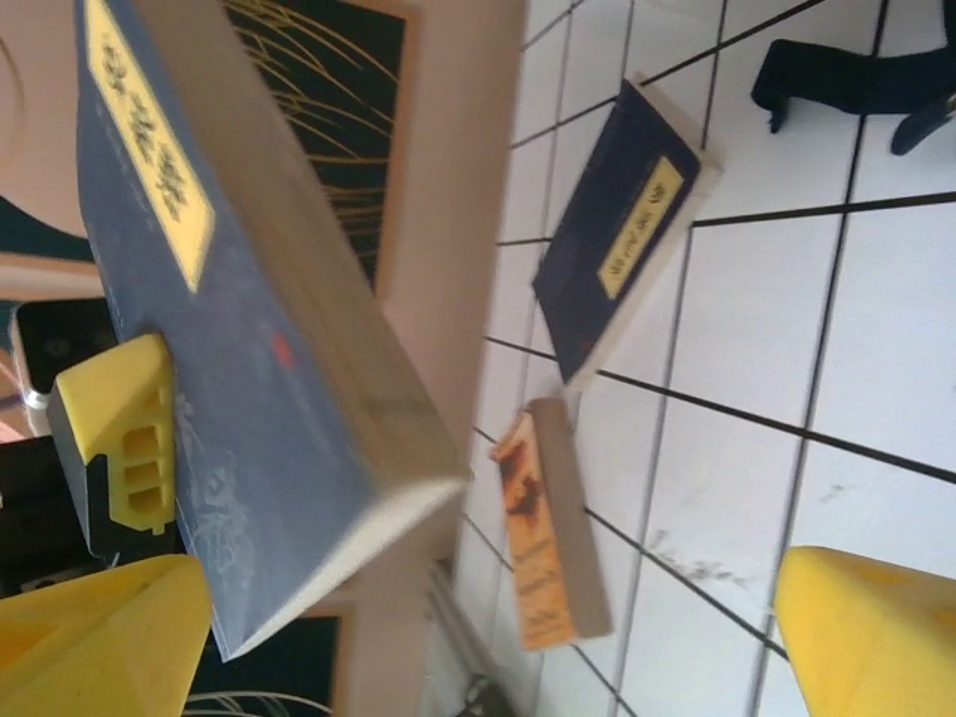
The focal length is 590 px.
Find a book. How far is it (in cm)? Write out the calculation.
Pixel: (646, 179)
Opposite edges: (560, 370), (678, 110)
Apparent size = sqrt((678 - 560)^2 + (370 - 110)^2) = 286 px
Real size ≈ 20.0 cm
Distance = focal length * real size / apparent size = 590 * 20.0 / 286 = 41.3 cm
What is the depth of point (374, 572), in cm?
72.8
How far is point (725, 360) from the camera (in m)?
0.312
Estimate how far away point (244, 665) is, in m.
0.680
